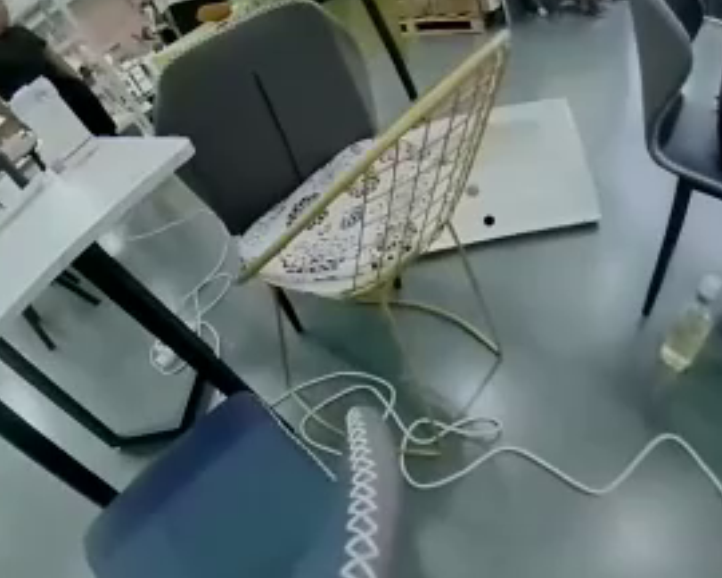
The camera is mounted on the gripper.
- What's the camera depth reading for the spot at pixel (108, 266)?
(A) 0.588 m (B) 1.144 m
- (A) 0.588 m
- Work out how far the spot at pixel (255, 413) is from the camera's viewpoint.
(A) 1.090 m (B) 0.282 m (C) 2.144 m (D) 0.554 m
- (D) 0.554 m
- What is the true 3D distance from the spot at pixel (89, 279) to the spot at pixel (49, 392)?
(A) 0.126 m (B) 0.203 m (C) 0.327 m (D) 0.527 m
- (D) 0.527 m
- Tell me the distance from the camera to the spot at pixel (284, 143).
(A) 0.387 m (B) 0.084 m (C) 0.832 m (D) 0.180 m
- (C) 0.832 m
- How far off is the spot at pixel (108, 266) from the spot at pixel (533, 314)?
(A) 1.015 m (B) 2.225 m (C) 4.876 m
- (A) 1.015 m
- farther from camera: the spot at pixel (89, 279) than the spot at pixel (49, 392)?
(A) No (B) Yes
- (A) No
